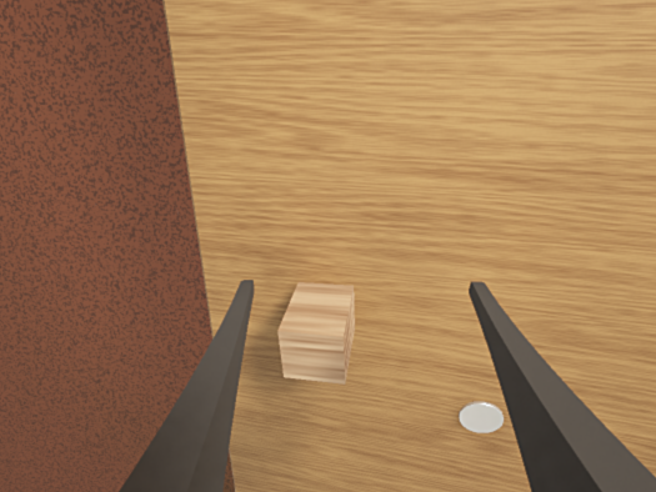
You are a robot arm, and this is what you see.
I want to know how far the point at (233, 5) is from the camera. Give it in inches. 5.9 inches
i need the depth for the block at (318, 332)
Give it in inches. 6.8 inches
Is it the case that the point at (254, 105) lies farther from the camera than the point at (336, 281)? No
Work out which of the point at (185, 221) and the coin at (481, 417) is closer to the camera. The coin at (481, 417)
